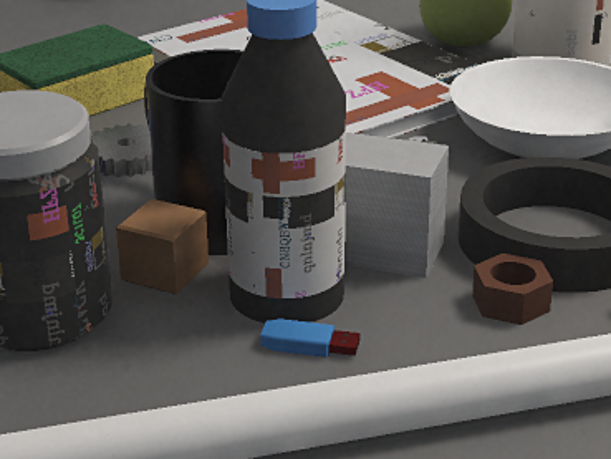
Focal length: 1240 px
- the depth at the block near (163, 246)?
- About 589 mm.
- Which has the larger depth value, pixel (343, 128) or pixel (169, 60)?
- Pixel (169, 60), by depth.
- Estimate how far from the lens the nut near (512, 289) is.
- That's 573 mm.
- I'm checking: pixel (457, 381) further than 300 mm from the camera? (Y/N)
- Y.
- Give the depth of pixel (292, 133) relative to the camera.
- The camera is 529 mm from pixel (292, 133).
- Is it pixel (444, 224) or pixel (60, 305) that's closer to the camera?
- It looks like pixel (60, 305) is nearer.
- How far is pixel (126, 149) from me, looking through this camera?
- Close to 720 mm.
